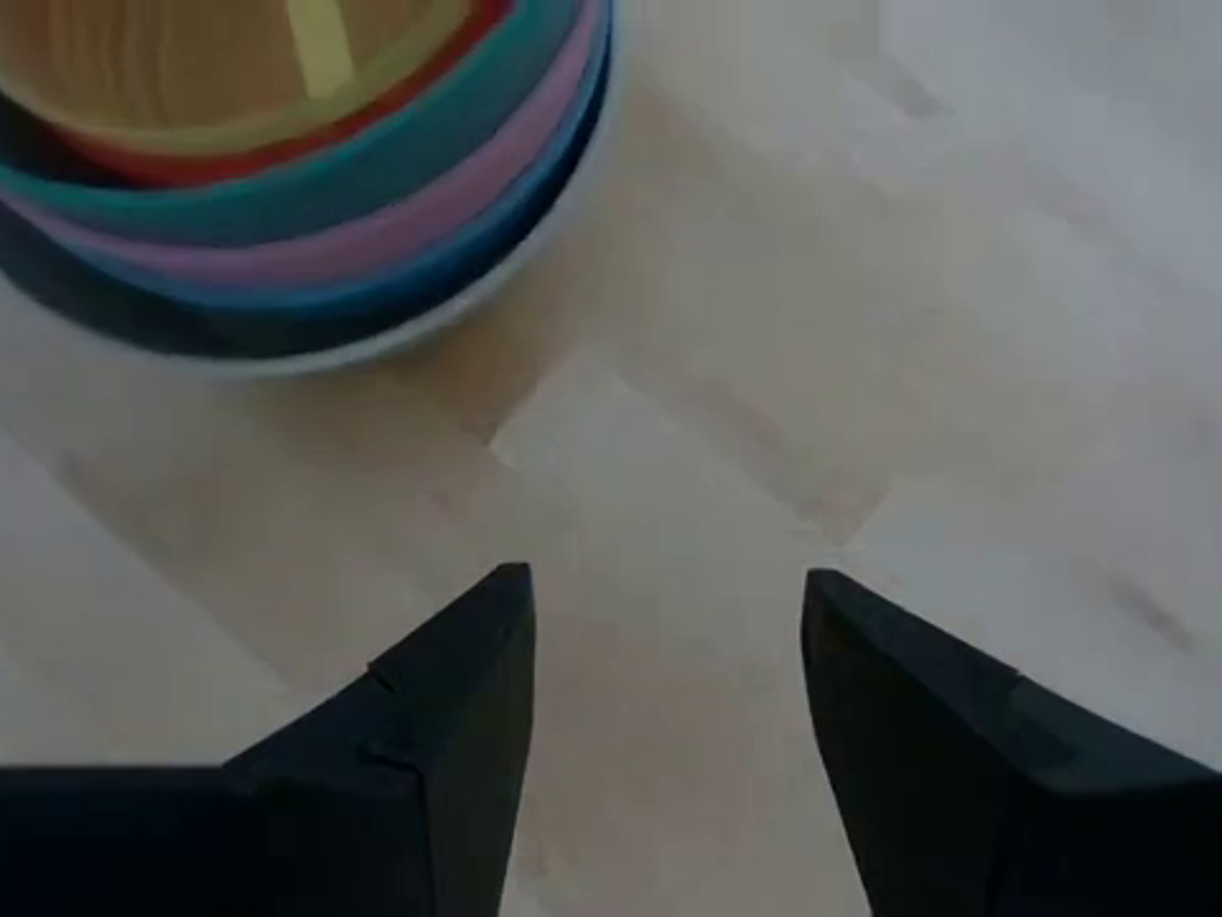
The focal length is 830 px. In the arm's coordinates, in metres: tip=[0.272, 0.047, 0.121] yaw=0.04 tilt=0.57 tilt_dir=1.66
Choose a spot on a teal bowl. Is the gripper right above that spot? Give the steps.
Teal bowl: pixel (263, 207)
Going straight down, the gripper lands at: (635, 622)
Gap right in the picture ≈ -0.072 m
Gap up in the picture ≈ 0.074 m
Picture right, in the arm's axes = (cos(yaw), sin(yaw)) = (cos(0.04), sin(0.04)) = (0.999, 0.040)
Picture up, in the arm's axes = (-sin(yaw), cos(yaw)) = (-0.040, 0.999)
Move = gap right × picture right + gap up × picture up = -0.072 × (0.999, 0.040) + 0.074 × (-0.040, 0.999) = (-0.075, 0.071) m
New position = tip + move = (0.272, 0.047) + (-0.075, 0.071) = (0.197, 0.118) m
Distance to move = √((-0.075)² + 0.071²) = 0.103 m
Lined up (within 0.02 m)? 0.103 ≥ 0.02, so no
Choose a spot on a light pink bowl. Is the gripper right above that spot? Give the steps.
Light pink bowl: pixel (370, 243)
Going straight down, the gripper lands at: (635, 622)
Gap right in the picture ≈ -0.057 m
Gap up in the picture ≈ 0.075 m
Picture right, in the arm's axes = (cos(yaw), sin(yaw)) = (cos(0.04), sin(0.04)) = (0.999, 0.040)
Picture up, in the arm's axes = (-sin(yaw), cos(yaw)) = (-0.040, 0.999)
Move = gap right × picture right + gap up × picture up = -0.057 × (0.999, 0.040) + 0.075 × (-0.040, 0.999) = (-0.060, 0.073) m
New position = tip + move = (0.272, 0.047) + (-0.060, 0.073) = (0.212, 0.120) m
Distance to move = √((-0.060)² + 0.073²) = 0.094 m
Lined up (within 0.02 m)? 0.094 ≥ 0.02, so no
